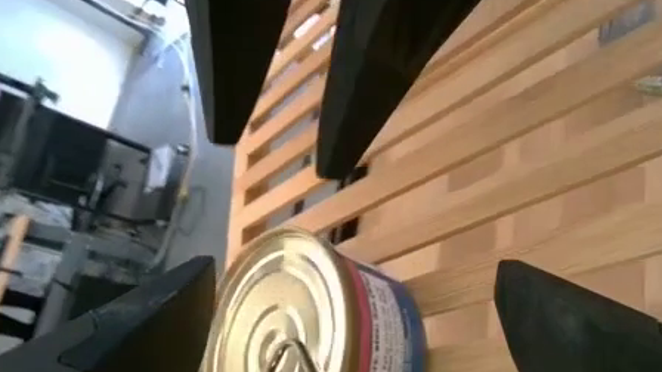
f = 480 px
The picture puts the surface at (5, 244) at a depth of 7.6 feet.
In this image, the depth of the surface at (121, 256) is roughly 9.7 feet.
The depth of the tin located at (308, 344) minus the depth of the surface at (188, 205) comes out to -9.2 feet.
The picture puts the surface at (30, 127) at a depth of 9.0 feet.
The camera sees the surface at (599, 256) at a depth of 0.4 feet.
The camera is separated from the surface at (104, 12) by 14.7 feet.
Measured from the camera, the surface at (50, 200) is 10.6 feet away.
